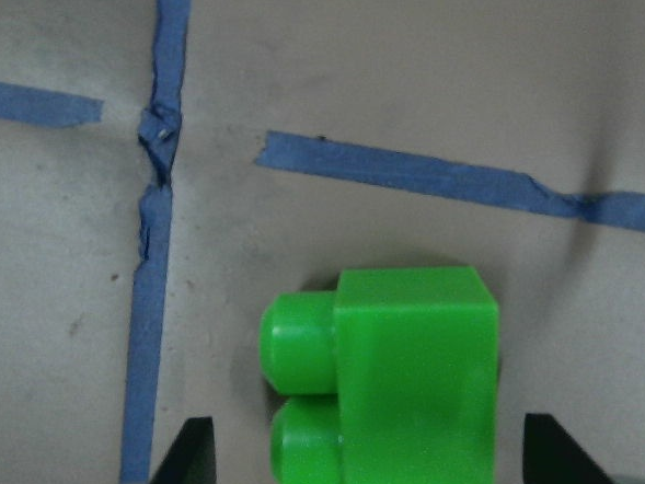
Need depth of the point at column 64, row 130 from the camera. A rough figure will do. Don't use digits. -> Six inches.
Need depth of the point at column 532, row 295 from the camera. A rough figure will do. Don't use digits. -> Six inches.
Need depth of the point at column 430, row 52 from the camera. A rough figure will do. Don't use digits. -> Five inches.
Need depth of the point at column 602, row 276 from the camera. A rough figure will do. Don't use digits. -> Six inches.
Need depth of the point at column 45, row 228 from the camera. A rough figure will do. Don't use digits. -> Six inches.
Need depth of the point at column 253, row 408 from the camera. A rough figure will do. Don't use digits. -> Six inches.
